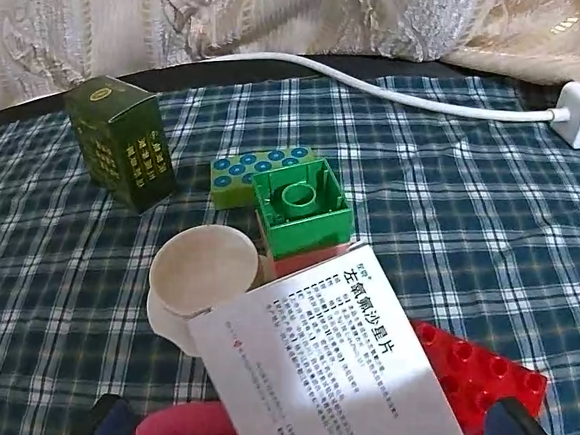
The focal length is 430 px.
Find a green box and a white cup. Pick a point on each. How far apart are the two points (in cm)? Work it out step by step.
Green box: at (116, 118), depth ~ 18.4 cm
White cup: at (204, 265), depth ~ 18.4 cm
Offset in the image plane ~ 8.7 cm
Depth offset = 18.4 - 18.4 = 0.0 cm
Total distance = sqrt(offset in the image plane**2 + depth offset**2) = sqrt(8.7**2 + 0.0**2) = 8.7 cm
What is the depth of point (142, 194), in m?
0.225
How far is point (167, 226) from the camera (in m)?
0.228
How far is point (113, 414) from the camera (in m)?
0.095
